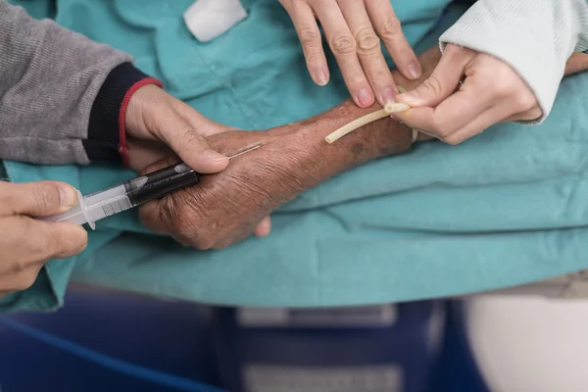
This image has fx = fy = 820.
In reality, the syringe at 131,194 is 2 centimeters wide.
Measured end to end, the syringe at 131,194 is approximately 16 centimeters.
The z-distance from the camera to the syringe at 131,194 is 55 centimeters.
